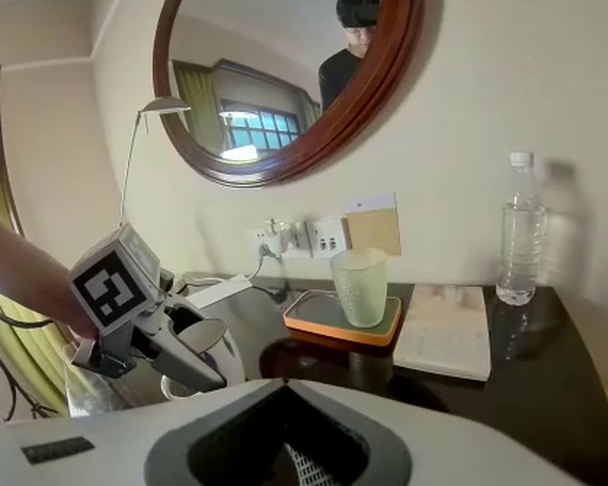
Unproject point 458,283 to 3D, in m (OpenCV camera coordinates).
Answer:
(0.298, 0.070, 0.369)

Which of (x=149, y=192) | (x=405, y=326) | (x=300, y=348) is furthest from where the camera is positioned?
(x=149, y=192)

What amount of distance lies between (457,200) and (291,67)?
0.400m

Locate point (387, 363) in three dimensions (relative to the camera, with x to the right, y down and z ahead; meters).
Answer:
(0.109, 0.150, 0.245)

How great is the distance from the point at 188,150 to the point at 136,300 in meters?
0.594

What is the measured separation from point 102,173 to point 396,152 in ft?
4.911

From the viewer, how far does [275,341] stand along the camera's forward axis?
13.27 inches

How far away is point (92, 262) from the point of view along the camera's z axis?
0.447 feet

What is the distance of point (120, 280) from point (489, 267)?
20.60 inches

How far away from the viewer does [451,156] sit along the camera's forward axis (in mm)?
317

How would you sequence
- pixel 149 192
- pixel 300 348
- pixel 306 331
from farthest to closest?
pixel 149 192 > pixel 306 331 > pixel 300 348

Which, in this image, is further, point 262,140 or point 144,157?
point 144,157

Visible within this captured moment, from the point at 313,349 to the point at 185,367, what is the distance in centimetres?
18.7

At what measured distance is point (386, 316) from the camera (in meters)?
0.307

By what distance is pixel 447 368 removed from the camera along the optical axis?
201 millimetres

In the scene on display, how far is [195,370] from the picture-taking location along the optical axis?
174mm

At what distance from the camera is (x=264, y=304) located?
18.32 inches

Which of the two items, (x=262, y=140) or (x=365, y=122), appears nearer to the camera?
(x=365, y=122)

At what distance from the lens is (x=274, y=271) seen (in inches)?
24.06

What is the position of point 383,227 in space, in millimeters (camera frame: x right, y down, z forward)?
(154, -31, 417)

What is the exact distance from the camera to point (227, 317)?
1.450 ft

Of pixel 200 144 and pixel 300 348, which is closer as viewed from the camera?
pixel 300 348

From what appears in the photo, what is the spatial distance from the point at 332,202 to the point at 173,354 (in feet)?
1.271
